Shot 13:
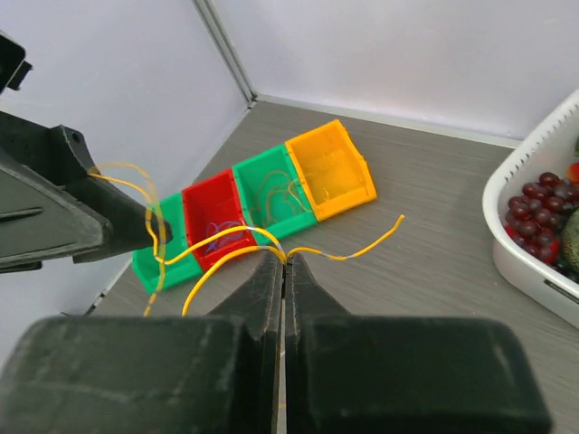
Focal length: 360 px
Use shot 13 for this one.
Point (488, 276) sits five hundred forty-one millimetres from the camera.
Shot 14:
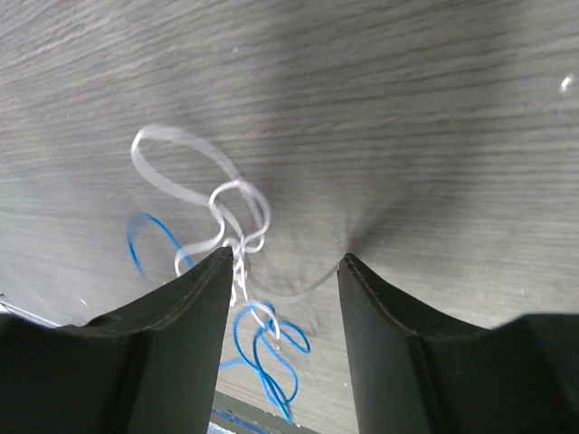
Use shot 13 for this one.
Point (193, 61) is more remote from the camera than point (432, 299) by two hundred ninety-seven millimetres.
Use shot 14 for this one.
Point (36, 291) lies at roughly four hundred sixty-six millimetres from the camera.
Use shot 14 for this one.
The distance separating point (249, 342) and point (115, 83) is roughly one hundred eighty-six millimetres.
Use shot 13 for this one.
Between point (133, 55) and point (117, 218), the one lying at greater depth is point (133, 55).
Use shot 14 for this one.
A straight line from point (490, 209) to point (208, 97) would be one hundred six millimetres long.
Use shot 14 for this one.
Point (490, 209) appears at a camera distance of one hundred ten millimetres.
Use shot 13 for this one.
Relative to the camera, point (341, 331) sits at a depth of thirty-four millimetres.
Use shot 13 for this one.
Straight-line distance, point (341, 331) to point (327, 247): six hundred twenty-eight millimetres.
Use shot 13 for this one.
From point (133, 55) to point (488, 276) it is seven hundred eighty-five millimetres.
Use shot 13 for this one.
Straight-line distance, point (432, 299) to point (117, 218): four hundred seventy-nine millimetres.
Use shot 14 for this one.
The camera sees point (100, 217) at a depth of two hundred thirty-eight millimetres.
